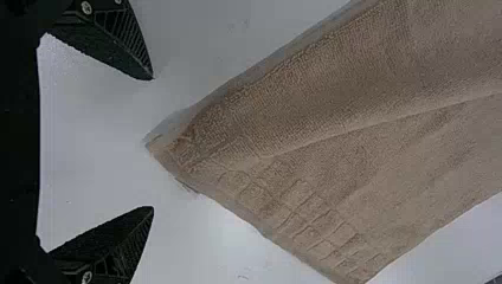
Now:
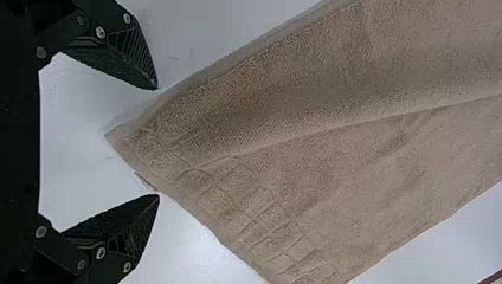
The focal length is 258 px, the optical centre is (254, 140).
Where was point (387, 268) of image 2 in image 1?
[439, 238]
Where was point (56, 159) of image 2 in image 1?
[111, 142]
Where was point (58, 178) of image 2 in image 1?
[115, 161]
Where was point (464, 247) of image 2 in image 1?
out of view
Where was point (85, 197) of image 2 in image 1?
[141, 178]
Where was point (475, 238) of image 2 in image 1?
out of view
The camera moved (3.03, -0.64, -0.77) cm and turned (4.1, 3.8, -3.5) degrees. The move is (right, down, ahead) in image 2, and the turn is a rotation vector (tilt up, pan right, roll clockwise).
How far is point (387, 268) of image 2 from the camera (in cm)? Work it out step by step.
Match in image 1: (439, 238)
Lens distortion: small
Corrected for the turn = (439, 238) rotated by (-4.1, -3.8, 3.5) degrees = (413, 266)
Parallax in x = 413 − 387 = 26 px
Pixels from centre = 413 − 254 = 159 px
Depth = (focal length × move right − pixels from centre × move ahead) ÷ parallax = (258 × 3.03 − 159 × (-0.77)) ÷ 26 = (781.74 − (-122.43)) ÷ 26 = 904.17 ÷ 26 = 34.8 cm
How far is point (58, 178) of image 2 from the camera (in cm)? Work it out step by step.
Match in image 1: (115, 161)
Lens distortion: small
Corrected for the turn = (115, 161) rotated by (-4.1, -3.8, 3.5) degrees = (89, 171)
Parallax in x = 89 − 58 = 31 px
Pixels from centre = 89 − 254 = -165 px
Depth = (focal length × move right − pixels from centre × move ahead) ÷ parallax = (258 × 3.03 − (-165) × (-0.77)) ÷ 31 = (781.74 − 127.05) ÷ 31 = 654.69 ÷ 31 = 21.1 cm
